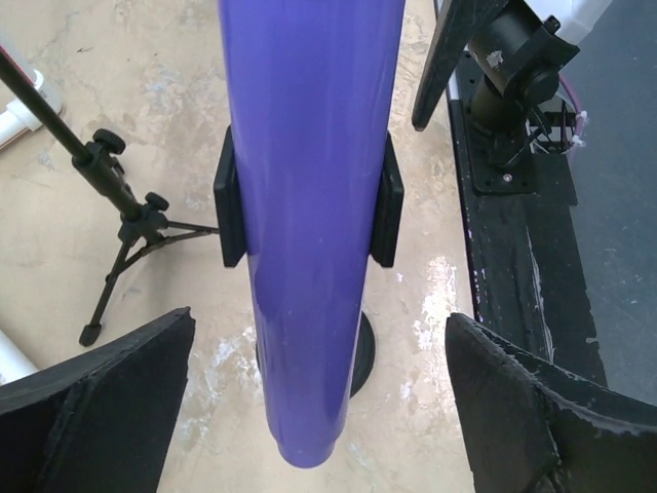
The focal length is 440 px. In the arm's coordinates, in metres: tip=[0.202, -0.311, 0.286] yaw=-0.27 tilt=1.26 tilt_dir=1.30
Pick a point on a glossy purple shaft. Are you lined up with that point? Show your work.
Glossy purple shaft: pixel (310, 48)
Going straight down, the gripper lands at: (319, 322)
Gap right in the image ≈ 0.002 m
Gap up in the image ≈ 0.023 m
Image right, in the arm's axes = (cos(yaw), sin(yaw)) = (cos(-0.27), sin(-0.27)) = (0.964, -0.267)
Image up, in the arm's axes = (-sin(yaw), cos(yaw)) = (0.267, 0.964)
Move = gap right · image right + gap up · image up = 0.002 · (0.964, -0.267) + 0.023 · (0.267, 0.964) = (0.008, 0.022) m
Target = tip + move = (0.202, -0.311) + (0.008, 0.022) = (0.210, -0.289) m
Length of the move = √(0.008² + 0.022²) = 0.023 m
Lined up (within 0.02 m)? 0.023 ≥ 0.02, so no
